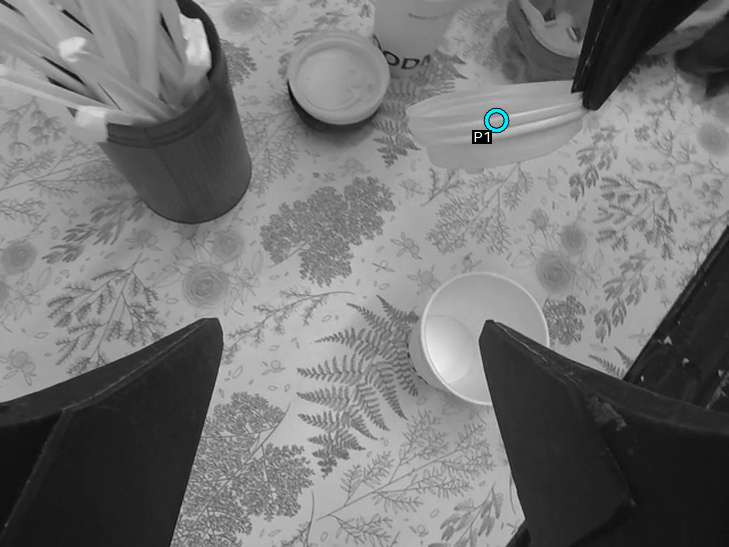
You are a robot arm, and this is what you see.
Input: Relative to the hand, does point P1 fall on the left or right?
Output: right
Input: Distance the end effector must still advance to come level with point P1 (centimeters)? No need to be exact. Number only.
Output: 10
